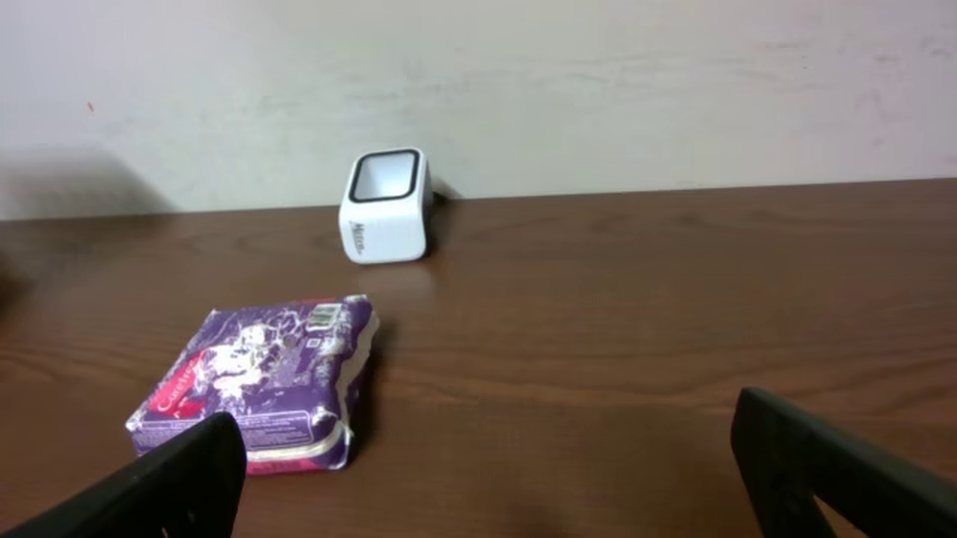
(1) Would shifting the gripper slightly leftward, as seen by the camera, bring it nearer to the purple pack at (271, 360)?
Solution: yes
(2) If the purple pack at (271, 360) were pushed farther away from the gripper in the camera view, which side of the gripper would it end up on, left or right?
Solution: left
